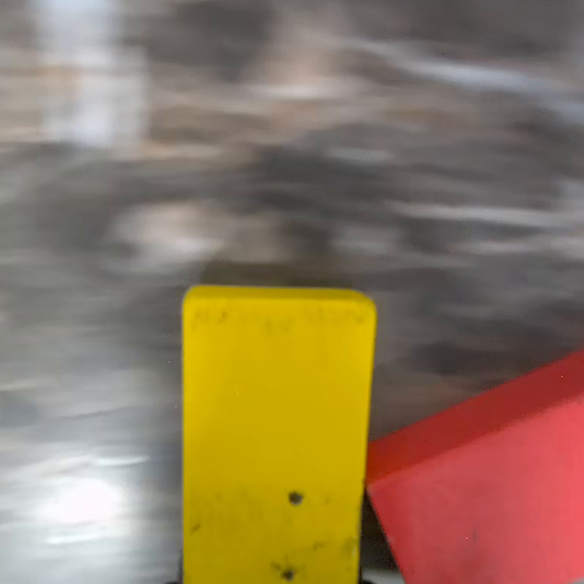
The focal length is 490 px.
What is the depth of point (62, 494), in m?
0.096
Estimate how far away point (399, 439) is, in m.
0.090
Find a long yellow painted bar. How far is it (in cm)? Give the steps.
Position in the image: (277, 349)
Opposite edges: (183, 516), (360, 516)
Size in the image = 360 - 183 = 177 px
True size: about 2.8 cm
Depth = focal length * true size / size in the image = 490 * 2.8 / 177 = 7.8 cm
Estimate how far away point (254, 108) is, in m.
0.084
